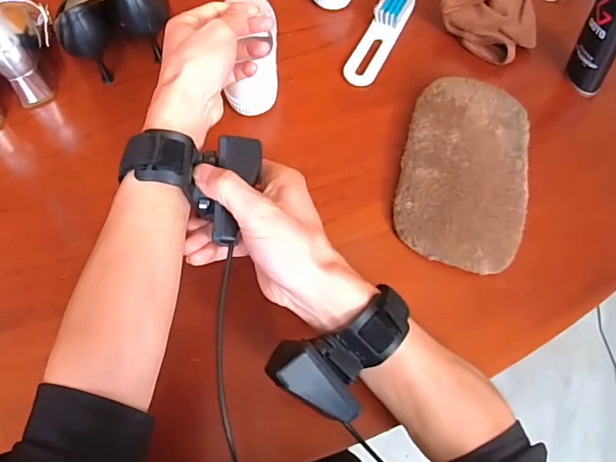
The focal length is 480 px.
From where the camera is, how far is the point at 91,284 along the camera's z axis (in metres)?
0.250

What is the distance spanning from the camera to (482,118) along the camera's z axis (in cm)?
44.7

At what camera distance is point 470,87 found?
1.508 feet

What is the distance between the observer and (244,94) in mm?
467

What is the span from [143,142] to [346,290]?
0.152 m

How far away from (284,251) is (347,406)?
116mm

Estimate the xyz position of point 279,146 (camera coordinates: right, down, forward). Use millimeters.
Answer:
(-27, -83, 470)

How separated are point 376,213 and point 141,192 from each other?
233 millimetres

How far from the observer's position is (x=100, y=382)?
0.789 ft

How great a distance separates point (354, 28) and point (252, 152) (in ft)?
1.017

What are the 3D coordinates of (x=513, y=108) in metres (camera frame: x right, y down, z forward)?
(0.222, -0.114, 0.455)

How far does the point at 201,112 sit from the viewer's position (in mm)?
299

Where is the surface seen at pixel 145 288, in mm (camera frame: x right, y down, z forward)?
(-92, 34, 263)

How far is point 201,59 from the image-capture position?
296mm

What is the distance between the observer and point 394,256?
421 millimetres

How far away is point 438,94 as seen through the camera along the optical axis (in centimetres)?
46.0
